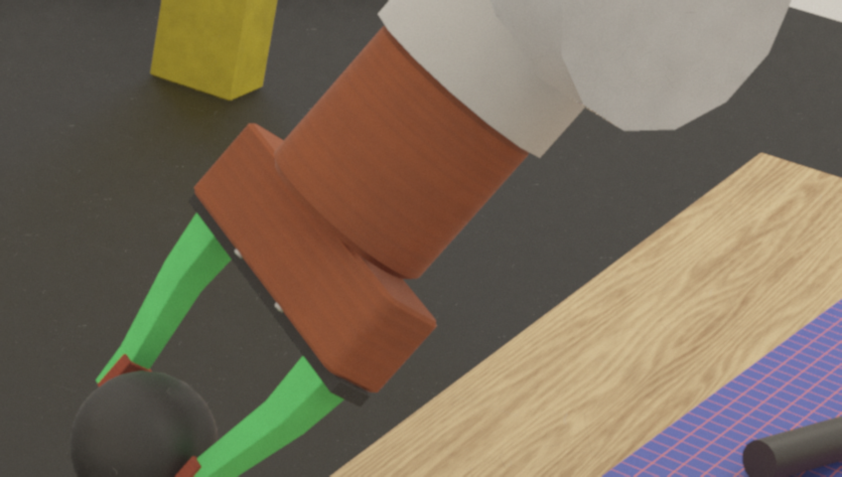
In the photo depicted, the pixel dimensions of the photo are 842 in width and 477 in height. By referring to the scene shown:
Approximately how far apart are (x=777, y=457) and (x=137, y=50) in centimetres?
355.9

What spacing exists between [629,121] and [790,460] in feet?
1.863

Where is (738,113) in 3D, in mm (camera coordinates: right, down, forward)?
(656, -258, 5213)

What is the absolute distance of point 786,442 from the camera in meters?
1.424

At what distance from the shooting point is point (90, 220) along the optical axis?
400.4 cm

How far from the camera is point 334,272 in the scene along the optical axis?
3.021ft

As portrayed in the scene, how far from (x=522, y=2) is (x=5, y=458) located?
7.936 ft

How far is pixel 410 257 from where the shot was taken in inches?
36.47

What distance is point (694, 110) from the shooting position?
2.985 ft

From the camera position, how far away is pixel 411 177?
2.984 feet

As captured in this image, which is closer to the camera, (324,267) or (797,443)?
(324,267)

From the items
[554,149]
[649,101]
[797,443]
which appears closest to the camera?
[649,101]

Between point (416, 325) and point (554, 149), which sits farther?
point (554, 149)

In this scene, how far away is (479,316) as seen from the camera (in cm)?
393.3

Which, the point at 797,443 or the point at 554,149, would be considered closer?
the point at 797,443

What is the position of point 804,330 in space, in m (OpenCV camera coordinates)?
(0.253, 0.060, 1.660)

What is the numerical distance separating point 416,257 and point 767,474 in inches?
21.31

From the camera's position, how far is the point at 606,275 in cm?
168.8

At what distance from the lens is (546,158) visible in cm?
471.2

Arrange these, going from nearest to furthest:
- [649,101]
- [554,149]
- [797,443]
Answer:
1. [649,101]
2. [797,443]
3. [554,149]

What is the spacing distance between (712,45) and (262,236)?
0.602ft

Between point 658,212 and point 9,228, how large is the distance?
4.081 ft

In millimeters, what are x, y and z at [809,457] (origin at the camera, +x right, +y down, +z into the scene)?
(221, 124, 1433)
